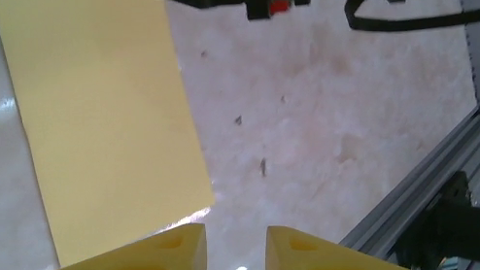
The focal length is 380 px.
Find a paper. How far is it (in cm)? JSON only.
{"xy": [120, 167], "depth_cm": 21.8}
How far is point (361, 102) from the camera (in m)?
0.384
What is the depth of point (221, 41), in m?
0.270
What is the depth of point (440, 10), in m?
0.530
